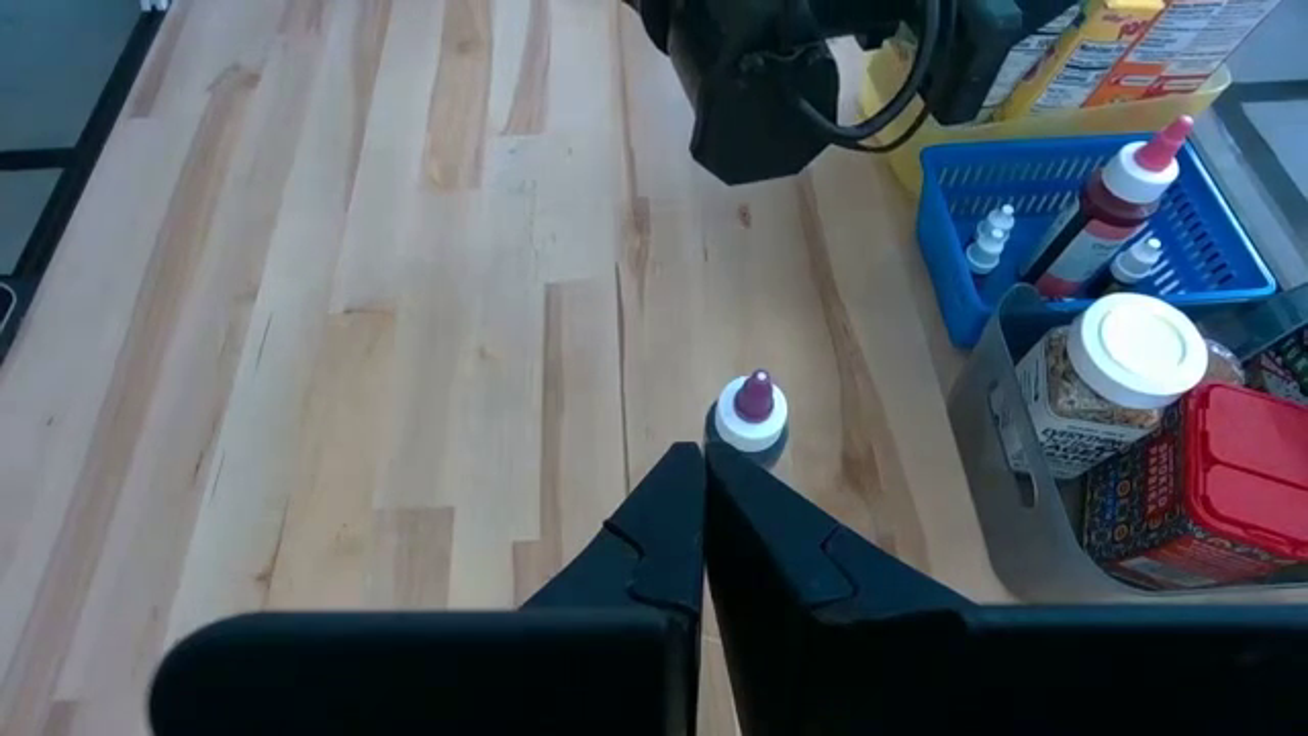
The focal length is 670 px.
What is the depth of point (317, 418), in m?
0.37
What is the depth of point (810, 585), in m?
0.06
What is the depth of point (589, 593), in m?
0.06
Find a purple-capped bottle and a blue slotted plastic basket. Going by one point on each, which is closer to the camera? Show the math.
Purple-capped bottle: pixel (746, 422), depth ≈ 25.5 cm
Blue slotted plastic basket: pixel (1029, 174), depth ≈ 38.9 cm
Comparison: 25.5 < 38.9
Closer to the camera: purple-capped bottle
